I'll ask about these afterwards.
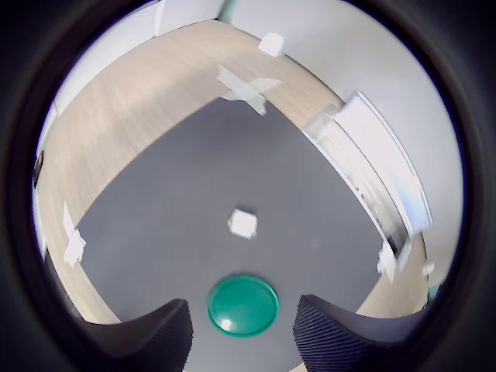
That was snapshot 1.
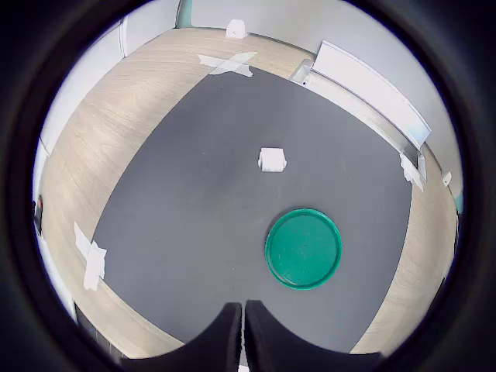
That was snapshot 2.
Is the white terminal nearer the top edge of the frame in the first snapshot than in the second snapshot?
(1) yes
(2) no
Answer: 2
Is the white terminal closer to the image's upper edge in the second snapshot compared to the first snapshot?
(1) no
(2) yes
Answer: 2
